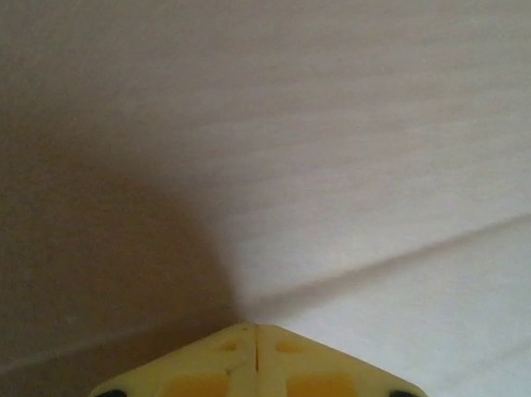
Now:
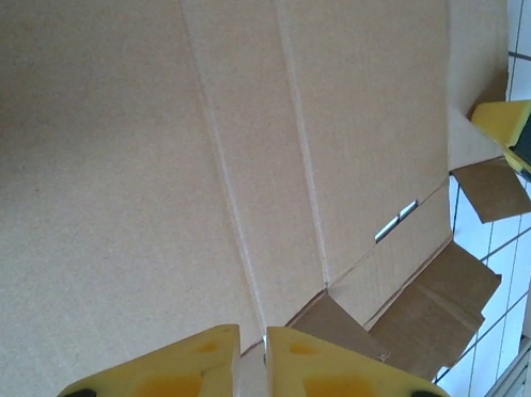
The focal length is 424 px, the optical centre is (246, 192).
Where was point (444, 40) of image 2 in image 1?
out of view
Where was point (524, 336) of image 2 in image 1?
out of view
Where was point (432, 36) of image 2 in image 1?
out of view
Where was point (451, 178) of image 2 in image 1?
out of view
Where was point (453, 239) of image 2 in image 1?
out of view
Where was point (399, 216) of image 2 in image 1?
out of view
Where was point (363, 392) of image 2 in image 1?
on the gripper
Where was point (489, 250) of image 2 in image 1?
out of view
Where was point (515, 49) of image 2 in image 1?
out of view
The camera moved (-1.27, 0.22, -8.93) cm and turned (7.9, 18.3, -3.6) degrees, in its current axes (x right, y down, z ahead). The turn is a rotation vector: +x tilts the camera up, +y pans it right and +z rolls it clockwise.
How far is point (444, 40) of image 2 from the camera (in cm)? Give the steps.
Match in image 1: out of view, so can't triangulate
Depth by eye ≈ 29.3 cm
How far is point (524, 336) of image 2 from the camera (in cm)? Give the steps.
Match in image 1: out of view, so can't triangulate
Depth by eye ≈ 65.6 cm
